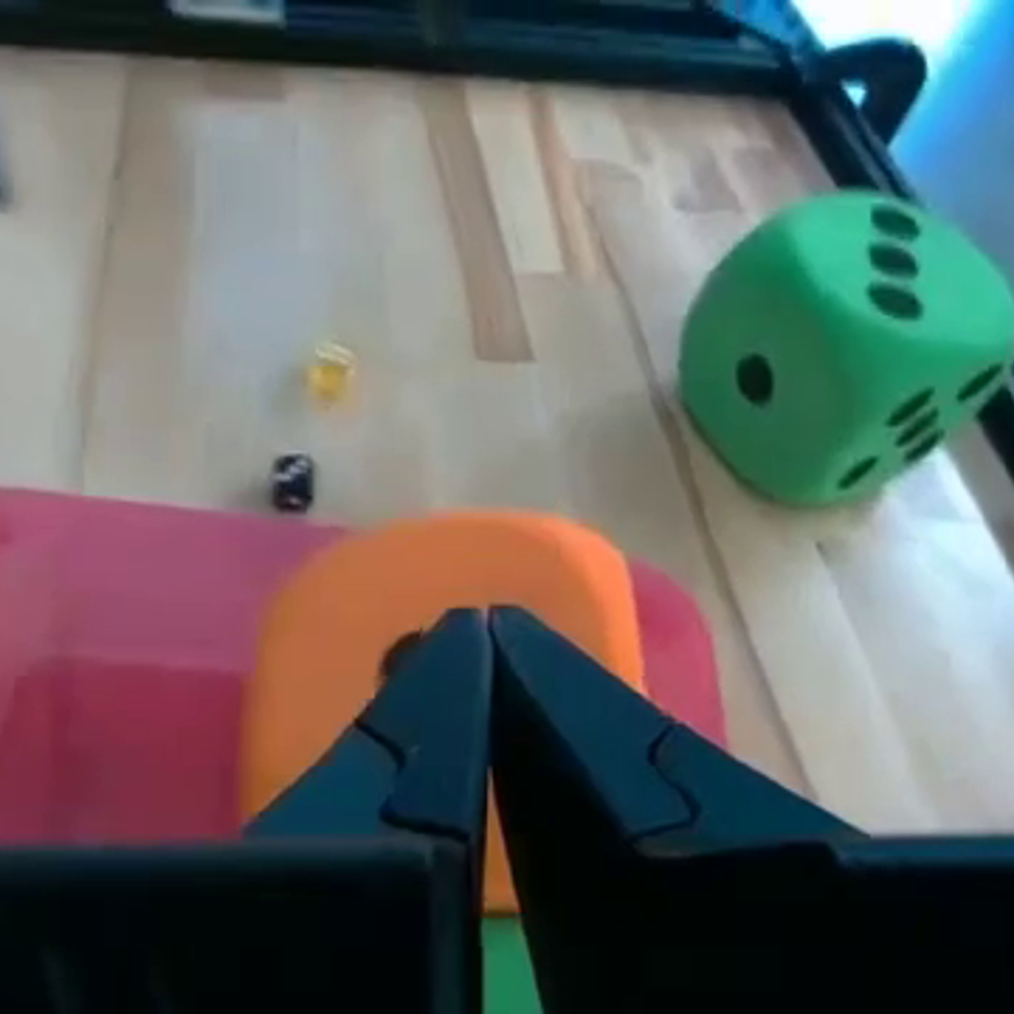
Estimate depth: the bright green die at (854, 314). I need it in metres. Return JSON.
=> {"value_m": 0.275}
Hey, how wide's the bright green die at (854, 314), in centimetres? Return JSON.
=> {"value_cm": 10.7}
